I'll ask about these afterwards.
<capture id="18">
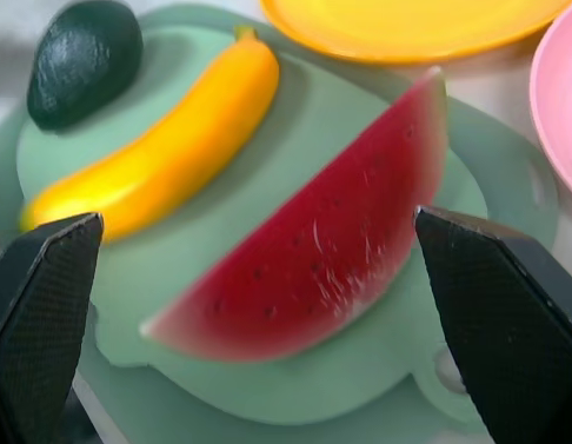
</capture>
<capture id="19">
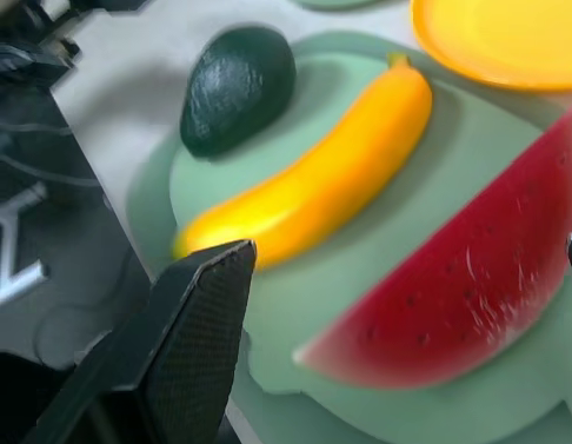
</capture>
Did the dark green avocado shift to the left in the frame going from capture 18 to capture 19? no
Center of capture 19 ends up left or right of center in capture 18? left
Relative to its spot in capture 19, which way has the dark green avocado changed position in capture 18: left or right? left
